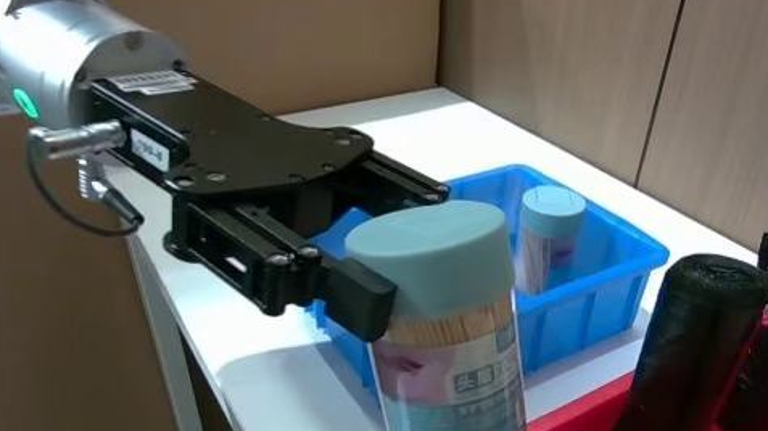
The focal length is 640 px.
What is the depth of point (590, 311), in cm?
45.8
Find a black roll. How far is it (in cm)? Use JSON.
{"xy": [712, 298], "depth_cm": 26.6}
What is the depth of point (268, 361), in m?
0.460
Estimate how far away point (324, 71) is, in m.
0.863
